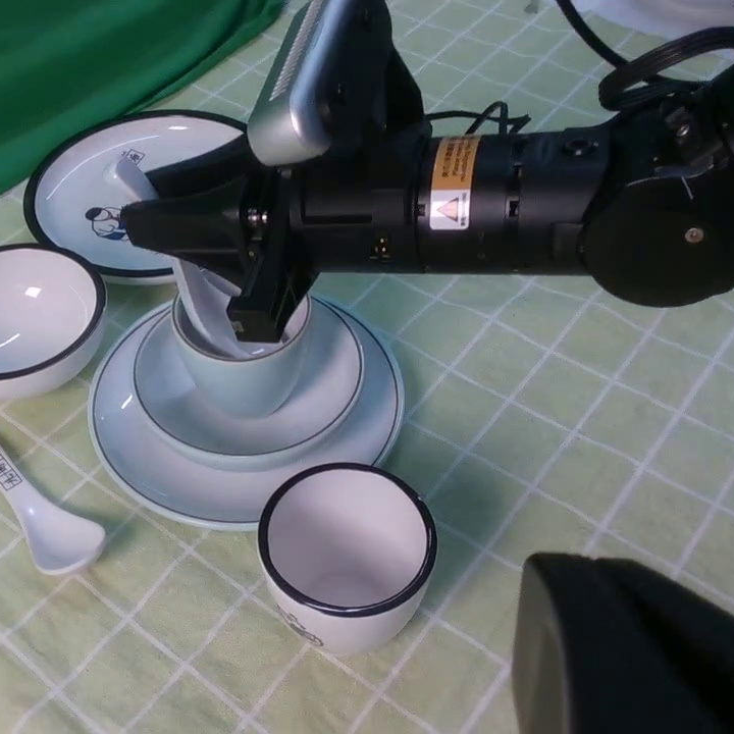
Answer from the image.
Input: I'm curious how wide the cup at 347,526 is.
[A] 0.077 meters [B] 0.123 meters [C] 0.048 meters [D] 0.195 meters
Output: A
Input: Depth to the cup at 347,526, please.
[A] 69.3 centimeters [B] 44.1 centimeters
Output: B
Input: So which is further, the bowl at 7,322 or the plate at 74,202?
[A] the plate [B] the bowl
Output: A
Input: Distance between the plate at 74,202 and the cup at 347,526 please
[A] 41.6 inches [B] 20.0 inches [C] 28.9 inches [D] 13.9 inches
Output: D
